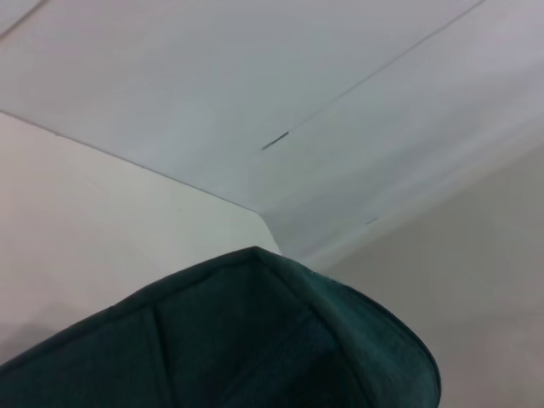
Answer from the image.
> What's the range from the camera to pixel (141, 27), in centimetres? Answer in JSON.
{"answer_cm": 39.2}
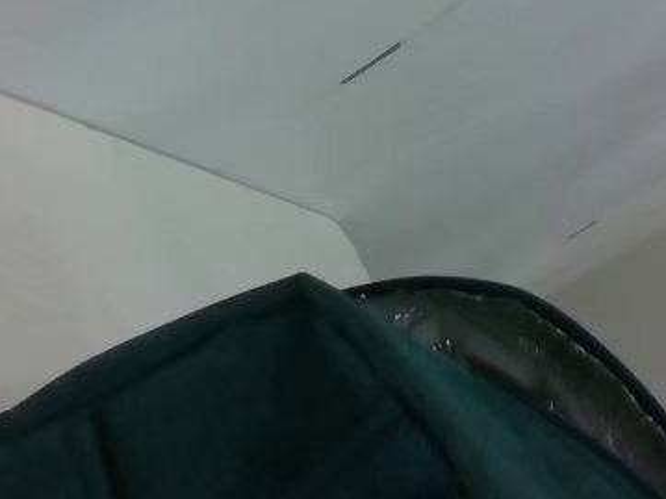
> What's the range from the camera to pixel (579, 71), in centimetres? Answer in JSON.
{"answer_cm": 84.1}
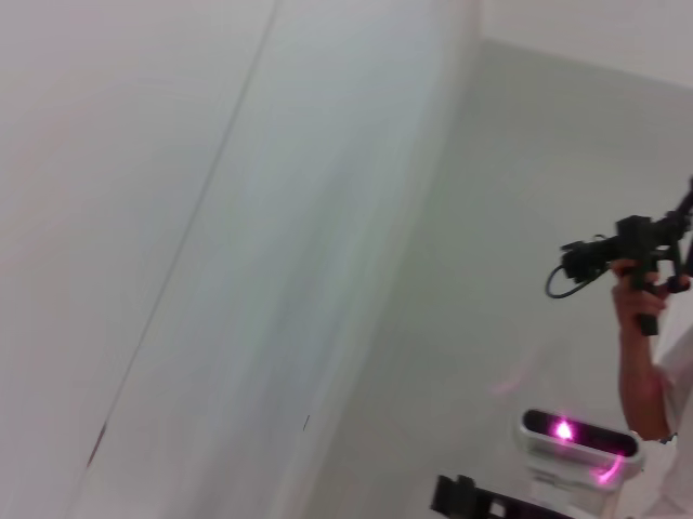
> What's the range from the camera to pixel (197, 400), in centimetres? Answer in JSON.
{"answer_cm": 82.2}
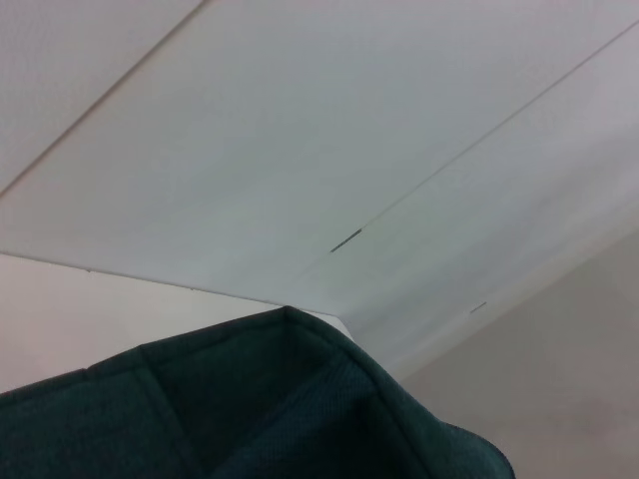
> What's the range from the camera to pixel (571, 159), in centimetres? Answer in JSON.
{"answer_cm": 78.9}
